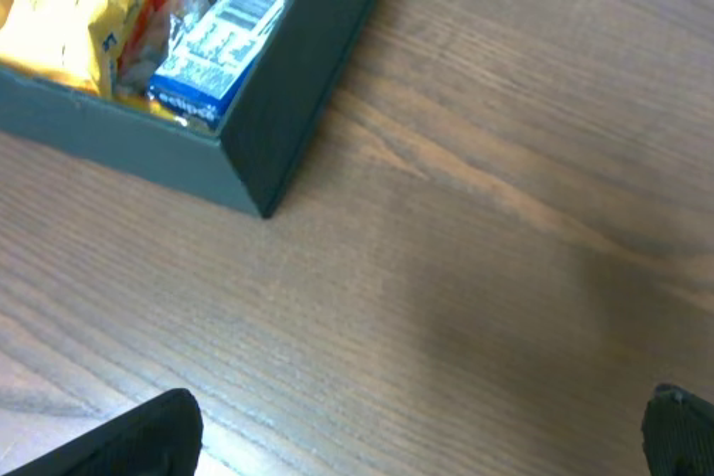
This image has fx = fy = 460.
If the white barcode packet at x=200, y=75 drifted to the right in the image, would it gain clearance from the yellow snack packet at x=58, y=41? yes
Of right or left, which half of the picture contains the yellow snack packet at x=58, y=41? left
